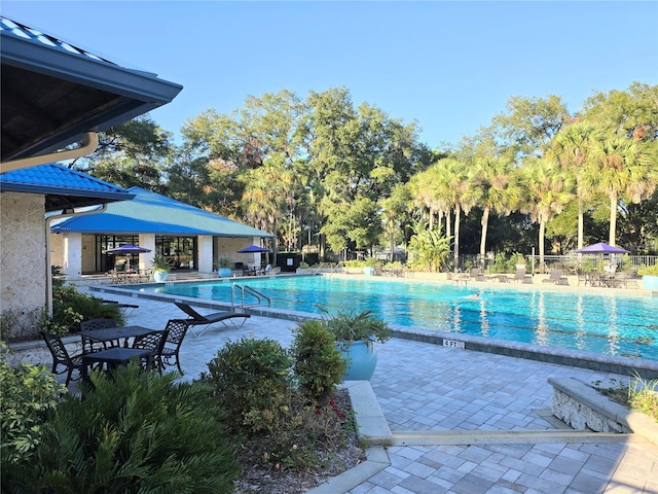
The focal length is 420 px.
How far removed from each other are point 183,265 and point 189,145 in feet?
41.6

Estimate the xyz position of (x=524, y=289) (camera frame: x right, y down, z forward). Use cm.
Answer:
(915, 199, 1984)

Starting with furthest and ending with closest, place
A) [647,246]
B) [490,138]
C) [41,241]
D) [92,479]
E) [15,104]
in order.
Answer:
[490,138]
[647,246]
[41,241]
[15,104]
[92,479]

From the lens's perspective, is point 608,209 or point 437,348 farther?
point 608,209

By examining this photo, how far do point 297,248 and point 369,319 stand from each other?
3681 cm

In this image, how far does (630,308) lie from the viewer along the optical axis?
1468 cm

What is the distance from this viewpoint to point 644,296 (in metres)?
16.6

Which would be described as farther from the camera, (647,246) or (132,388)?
(647,246)

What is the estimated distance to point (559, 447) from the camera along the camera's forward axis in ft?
12.4

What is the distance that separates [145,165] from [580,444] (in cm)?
3840

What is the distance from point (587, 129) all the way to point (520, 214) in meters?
13.0

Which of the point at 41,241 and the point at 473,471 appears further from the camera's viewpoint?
the point at 41,241

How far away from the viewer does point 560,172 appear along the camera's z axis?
1048 inches

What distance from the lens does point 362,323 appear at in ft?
18.7

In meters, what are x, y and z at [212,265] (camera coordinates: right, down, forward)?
(-8.07, 1.24, 29.39)

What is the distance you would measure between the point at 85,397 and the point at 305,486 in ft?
5.30

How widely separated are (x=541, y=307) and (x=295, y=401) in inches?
554

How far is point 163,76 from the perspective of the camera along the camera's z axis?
2.31 metres

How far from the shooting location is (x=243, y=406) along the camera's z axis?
362cm

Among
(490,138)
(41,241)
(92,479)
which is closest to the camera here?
(92,479)

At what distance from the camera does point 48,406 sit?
2.55 m

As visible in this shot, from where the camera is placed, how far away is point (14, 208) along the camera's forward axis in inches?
277

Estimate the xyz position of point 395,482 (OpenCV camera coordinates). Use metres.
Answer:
(0.50, 1.76, 3.19)
